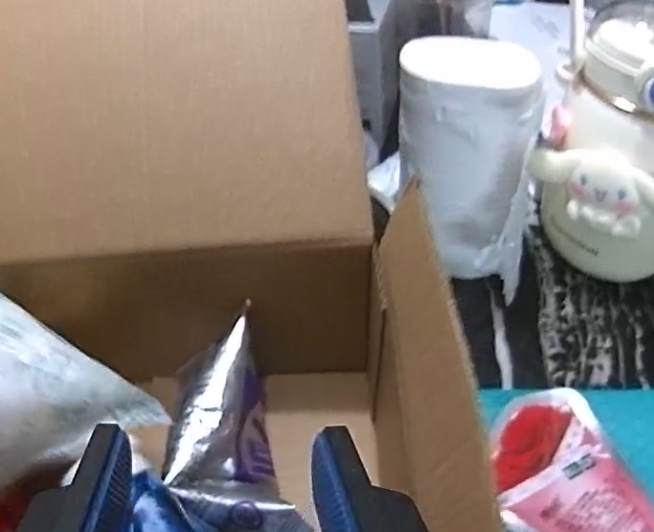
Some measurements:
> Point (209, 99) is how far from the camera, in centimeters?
23.3
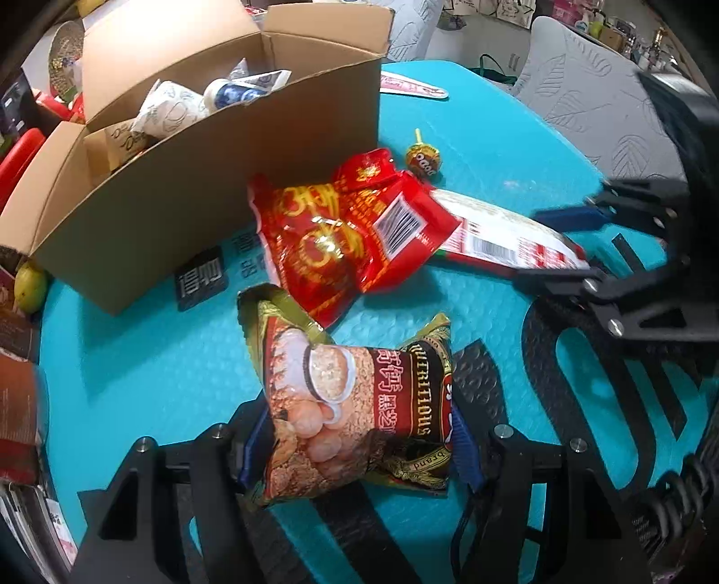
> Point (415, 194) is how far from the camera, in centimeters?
11.1
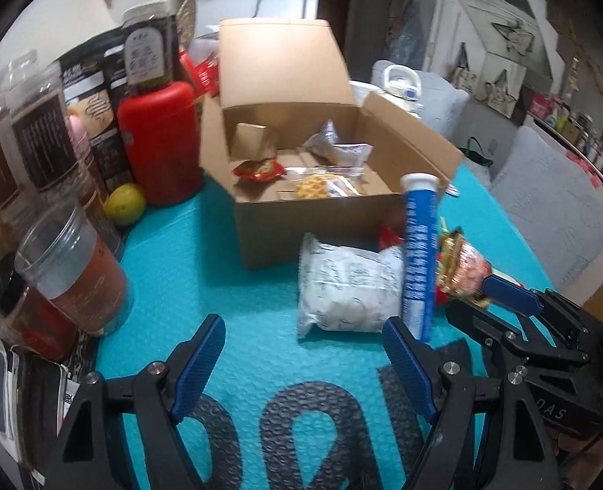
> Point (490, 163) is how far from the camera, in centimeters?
147.6
